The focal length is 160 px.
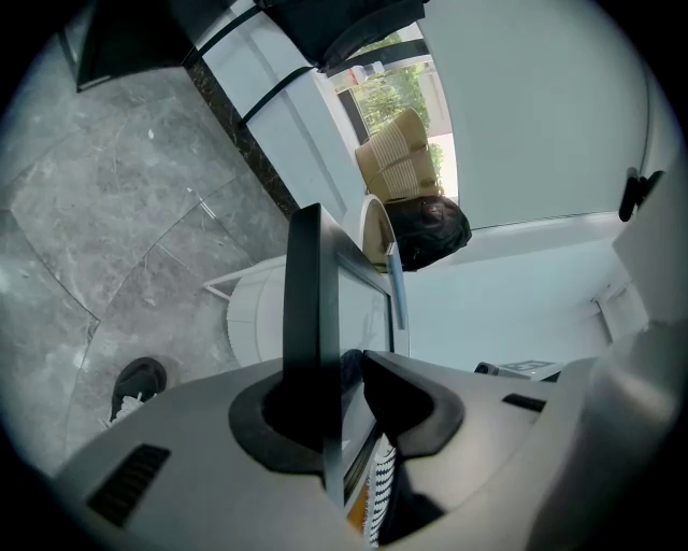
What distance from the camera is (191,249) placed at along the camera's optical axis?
359 mm

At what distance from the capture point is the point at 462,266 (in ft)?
2.417

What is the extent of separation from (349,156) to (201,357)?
75.5 cm

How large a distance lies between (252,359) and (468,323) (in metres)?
1.065

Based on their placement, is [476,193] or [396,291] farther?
[476,193]

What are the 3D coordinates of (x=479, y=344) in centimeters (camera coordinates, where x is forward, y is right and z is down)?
(75.9, 82.0, 43.5)

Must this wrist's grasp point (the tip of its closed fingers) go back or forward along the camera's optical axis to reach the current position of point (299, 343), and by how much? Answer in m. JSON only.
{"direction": "back", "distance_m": 0.040}

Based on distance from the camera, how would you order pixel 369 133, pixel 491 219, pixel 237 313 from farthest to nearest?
pixel 491 219
pixel 369 133
pixel 237 313

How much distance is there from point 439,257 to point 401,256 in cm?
16.5

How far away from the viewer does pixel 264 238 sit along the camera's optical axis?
2.021 feet

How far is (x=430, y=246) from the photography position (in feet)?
1.921

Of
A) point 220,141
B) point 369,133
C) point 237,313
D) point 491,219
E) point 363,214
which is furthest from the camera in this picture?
point 491,219

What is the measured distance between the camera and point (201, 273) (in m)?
0.374

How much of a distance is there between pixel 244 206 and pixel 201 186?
17.2 centimetres

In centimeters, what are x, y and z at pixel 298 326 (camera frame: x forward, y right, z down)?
(7.2, -2.1, 2.5)

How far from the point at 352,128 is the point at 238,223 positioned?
636mm

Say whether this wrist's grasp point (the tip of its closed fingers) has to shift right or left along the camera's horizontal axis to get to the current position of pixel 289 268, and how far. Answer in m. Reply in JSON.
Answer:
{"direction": "left", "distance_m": 0.035}

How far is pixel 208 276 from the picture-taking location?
1.280ft

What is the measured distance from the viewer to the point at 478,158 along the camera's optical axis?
0.526 metres

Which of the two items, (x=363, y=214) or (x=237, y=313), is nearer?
(x=363, y=214)

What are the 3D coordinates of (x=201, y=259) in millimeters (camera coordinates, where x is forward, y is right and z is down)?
(379, -406, -36)

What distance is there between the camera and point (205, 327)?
1.168 feet

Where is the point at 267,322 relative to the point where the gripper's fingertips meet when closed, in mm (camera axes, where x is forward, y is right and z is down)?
(224, -177, 57)

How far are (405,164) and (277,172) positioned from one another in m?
0.499

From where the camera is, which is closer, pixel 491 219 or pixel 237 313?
pixel 237 313

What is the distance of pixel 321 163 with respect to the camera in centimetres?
52.1

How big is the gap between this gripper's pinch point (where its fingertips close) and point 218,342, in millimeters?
475
